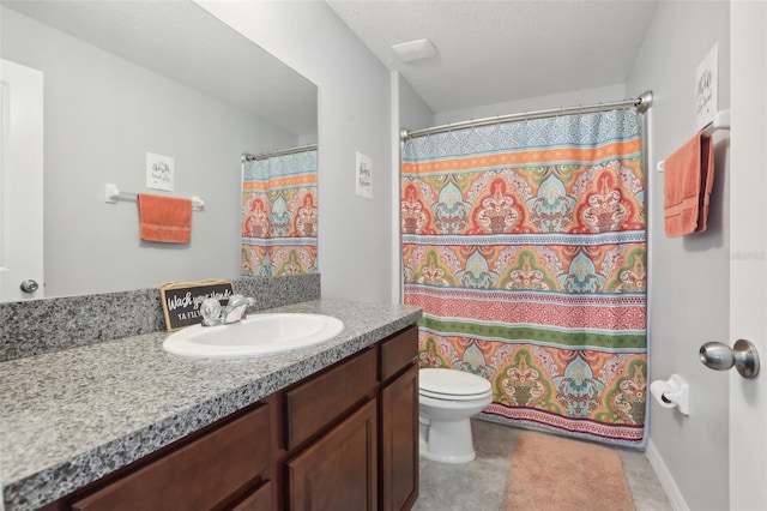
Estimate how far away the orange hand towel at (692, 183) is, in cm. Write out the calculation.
Opposite edges: (700, 130), (700, 232)
Real span ≈ 34.6 cm
Apparent span = 232 - 130 = 102 px
Focal length ≈ 360 px
Depth = focal length · real span / apparent span = 360 · 34.6 / 102 = 122.1 cm
